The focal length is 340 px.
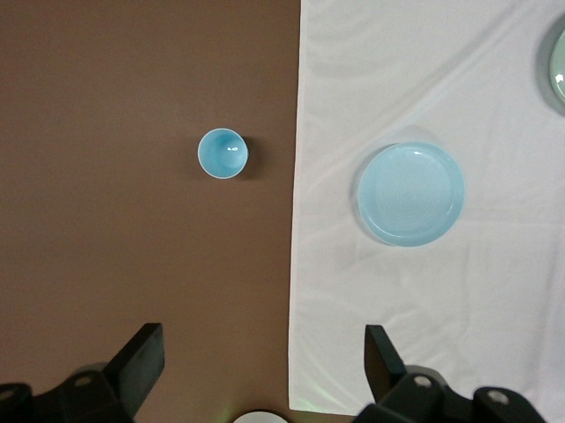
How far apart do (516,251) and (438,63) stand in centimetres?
36.5

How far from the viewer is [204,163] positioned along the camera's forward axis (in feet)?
1.808

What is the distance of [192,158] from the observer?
0.607 meters

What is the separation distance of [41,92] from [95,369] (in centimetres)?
65.9

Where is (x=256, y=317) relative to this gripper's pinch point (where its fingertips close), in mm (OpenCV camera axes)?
(-45, 135, 493)

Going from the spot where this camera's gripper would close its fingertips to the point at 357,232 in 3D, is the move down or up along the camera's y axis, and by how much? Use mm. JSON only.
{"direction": "up", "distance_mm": 32}

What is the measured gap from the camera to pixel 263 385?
683 mm

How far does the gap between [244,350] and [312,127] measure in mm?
443

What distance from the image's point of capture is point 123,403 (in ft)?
0.380

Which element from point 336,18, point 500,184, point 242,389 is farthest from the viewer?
point 242,389

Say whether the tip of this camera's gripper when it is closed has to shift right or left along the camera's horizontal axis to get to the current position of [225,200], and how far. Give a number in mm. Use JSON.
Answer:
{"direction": "left", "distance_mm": 97}

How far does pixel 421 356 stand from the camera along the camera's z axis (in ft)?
2.170

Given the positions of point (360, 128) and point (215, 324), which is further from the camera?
point (215, 324)

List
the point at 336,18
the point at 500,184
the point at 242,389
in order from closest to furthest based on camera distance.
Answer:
1. the point at 336,18
2. the point at 500,184
3. the point at 242,389

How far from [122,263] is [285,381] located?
1.288 feet

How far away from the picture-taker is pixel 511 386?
667 mm

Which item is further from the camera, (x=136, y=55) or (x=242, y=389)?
(x=242, y=389)

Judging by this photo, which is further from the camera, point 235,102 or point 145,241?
point 145,241

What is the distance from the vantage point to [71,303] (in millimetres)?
661

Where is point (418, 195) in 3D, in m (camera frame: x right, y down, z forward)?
(0.234, -0.036, 0.603)

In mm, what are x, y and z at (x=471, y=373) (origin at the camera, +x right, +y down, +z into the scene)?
(366, 310, 665)

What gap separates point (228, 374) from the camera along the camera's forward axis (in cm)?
68.0

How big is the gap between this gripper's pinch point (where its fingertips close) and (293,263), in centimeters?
47.3

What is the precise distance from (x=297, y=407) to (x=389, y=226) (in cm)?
41.1

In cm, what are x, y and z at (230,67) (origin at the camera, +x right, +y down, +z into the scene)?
(-9.2, -25.1, 57.7)

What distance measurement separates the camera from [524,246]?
2.025ft

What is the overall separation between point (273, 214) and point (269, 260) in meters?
0.087
